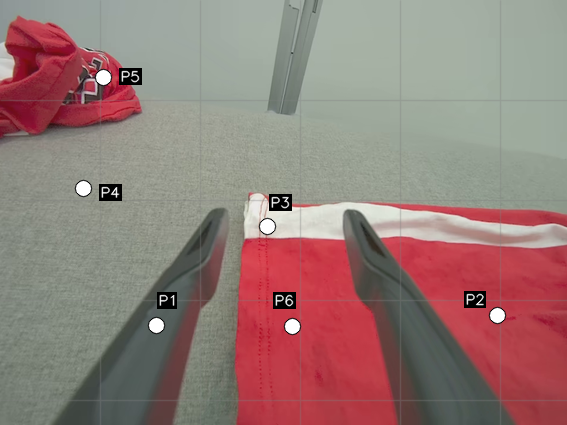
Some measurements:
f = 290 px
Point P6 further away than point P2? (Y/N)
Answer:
N
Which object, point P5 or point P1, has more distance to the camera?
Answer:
point P5
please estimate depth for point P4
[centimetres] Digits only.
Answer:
22.3
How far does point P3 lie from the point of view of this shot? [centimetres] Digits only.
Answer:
20.8
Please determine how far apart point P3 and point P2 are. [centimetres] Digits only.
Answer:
17.1
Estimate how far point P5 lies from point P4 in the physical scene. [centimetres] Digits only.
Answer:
15.1
